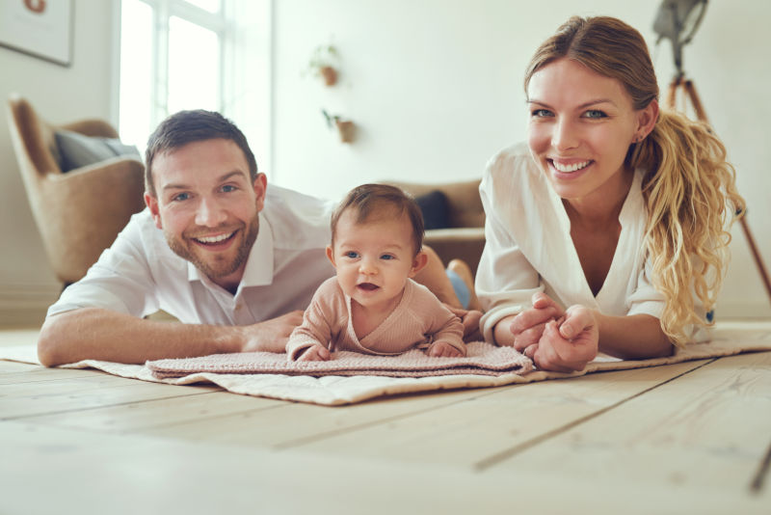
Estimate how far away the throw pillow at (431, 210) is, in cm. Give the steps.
Edges: (431, 190), (444, 229)
True size ≈ 22.8 cm
Size in the image = √((444 − 431)² + (229 − 190)²) = 41 px
Focal length ≈ 680 px
Depth = focal length × true size ÷ size in the image = 680 × 22.8 ÷ 41 = 378.1 cm
